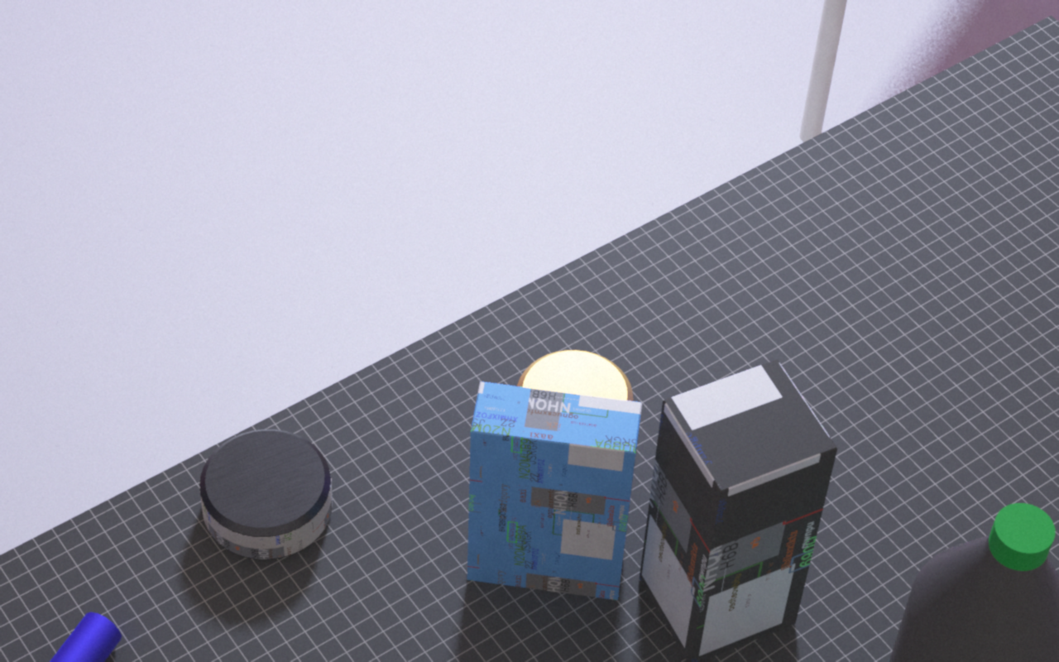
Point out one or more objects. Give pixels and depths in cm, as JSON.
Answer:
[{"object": "box", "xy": [550, 489], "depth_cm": 134.8}]

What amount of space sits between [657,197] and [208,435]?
2.172 ft

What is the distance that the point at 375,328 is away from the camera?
2685 mm

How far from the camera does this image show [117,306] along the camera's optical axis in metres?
2.69

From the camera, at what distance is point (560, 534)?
1385 millimetres

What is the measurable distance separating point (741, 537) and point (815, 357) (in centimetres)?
28.9

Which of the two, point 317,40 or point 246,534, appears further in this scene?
point 317,40

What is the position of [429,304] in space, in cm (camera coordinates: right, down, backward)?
(-12.1, -3.3, -271.2)

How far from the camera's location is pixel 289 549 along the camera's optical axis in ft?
4.71

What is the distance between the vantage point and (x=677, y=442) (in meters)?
1.30

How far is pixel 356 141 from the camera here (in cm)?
287.9

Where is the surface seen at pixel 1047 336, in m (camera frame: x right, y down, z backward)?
(0.368, 0.004, -1.586)

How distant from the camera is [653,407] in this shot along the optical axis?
1533 mm

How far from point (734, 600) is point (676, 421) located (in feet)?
0.47

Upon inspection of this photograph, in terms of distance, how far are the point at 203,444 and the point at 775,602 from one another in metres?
1.29

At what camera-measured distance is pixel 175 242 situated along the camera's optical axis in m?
2.76

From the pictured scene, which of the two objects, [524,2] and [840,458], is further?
[524,2]

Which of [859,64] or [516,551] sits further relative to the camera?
[859,64]
